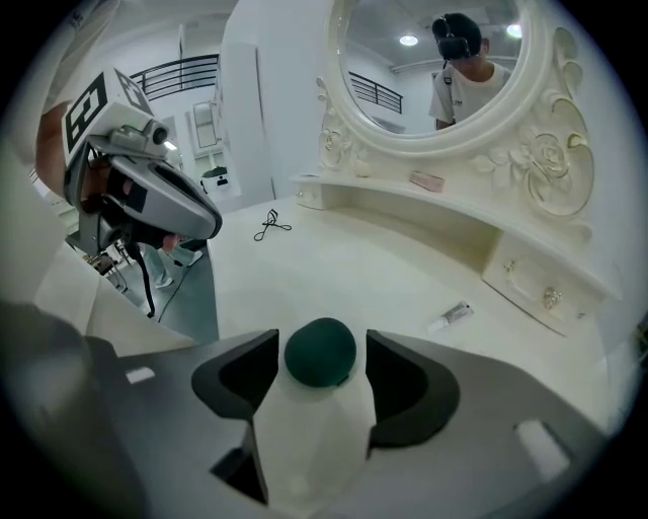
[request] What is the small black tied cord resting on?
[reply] The black cord is resting on the white tabletop of the vanity.
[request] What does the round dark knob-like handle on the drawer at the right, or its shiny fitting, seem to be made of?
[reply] The drawer knob is shiny and looks like it is made of crystal, glass or metal.
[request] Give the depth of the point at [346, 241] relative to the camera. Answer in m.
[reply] around 0.266 m
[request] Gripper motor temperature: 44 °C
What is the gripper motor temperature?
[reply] 44 °C
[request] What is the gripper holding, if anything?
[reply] It is holding a whitish object with a rounded dark green end between its black jaws.
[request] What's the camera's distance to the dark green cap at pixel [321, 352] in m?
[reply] around 0.102 m
